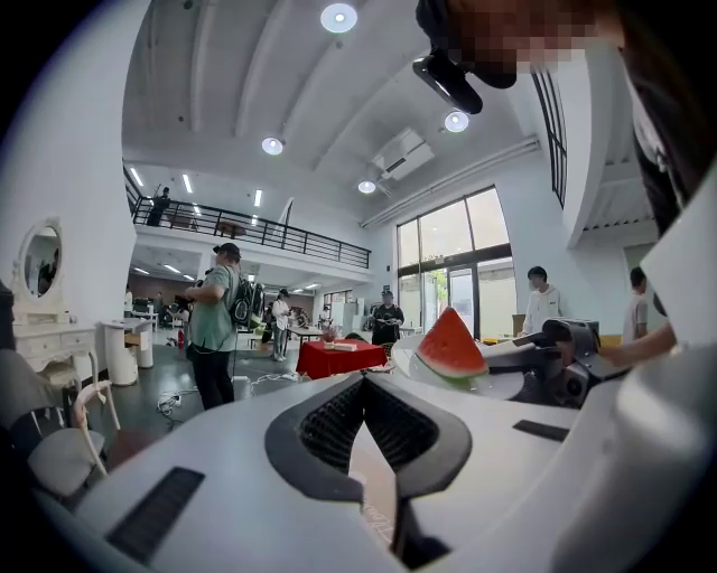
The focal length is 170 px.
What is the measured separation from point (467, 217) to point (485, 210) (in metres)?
0.52

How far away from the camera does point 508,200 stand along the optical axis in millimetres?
2966

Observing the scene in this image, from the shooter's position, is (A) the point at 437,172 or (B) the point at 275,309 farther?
(A) the point at 437,172

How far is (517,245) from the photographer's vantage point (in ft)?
9.32

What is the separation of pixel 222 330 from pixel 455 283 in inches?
191.33

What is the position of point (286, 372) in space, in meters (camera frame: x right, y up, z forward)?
(-1.339, -1.486, 2.733)

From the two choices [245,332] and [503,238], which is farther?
[245,332]

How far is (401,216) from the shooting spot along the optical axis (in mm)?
5660

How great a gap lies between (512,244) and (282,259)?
5.79 m

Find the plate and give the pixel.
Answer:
(499,384)

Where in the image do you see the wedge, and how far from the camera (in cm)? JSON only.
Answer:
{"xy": [450, 348], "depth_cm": 15.0}

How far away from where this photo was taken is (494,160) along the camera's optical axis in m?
2.92

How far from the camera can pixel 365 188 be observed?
481.9cm

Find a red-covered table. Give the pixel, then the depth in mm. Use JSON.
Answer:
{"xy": [342, 357], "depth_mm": 1540}

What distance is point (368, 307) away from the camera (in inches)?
245.26

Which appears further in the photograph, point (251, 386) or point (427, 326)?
point (427, 326)

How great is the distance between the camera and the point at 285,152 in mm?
4412

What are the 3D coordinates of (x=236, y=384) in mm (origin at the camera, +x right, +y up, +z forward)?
(-1754, -1347, 1904)

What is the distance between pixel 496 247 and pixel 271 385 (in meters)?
5.32

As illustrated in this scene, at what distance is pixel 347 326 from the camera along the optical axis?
20.904 ft
